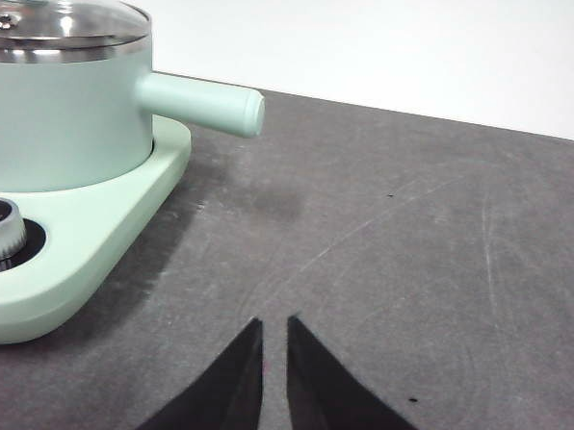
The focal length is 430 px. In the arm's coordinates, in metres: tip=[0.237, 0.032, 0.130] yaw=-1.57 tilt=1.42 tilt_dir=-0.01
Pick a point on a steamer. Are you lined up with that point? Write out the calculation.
Steamer: pixel (49, 115)
Spot straight below the gripper: below the image
Error right in the image ≈ -0.131 m
Error up in the image ≈ 0.158 m
Image right, in the arm's axes = (cos(yaw), sin(yaw)) = (cos(-1.57), sin(-1.57)) = (0.001, -1.000)
Image up, in the arm's axes = (-sin(yaw), cos(yaw)) = (1.000, 0.001)
Move = error right × image right + error up × image up = -0.131 × (0.001, -1.000) + 0.158 × (1.000, 0.001) = (0.158, 0.131) m
Goal = tip + move = (0.237, 0.032) + (0.158, 0.131) = (0.395, 0.163) m
Length of the move = √(0.158² + 0.131²) = 0.205 m
Lined up (within 0.02 m)? 0.205 ≥ 0.02, so no
